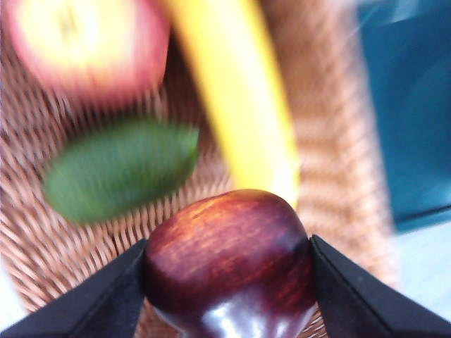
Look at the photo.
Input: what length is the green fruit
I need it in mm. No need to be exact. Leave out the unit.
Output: 84
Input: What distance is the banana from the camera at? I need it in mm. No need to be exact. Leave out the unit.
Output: 157
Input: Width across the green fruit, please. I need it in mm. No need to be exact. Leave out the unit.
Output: 44
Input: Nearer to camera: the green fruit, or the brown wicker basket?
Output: green fruit
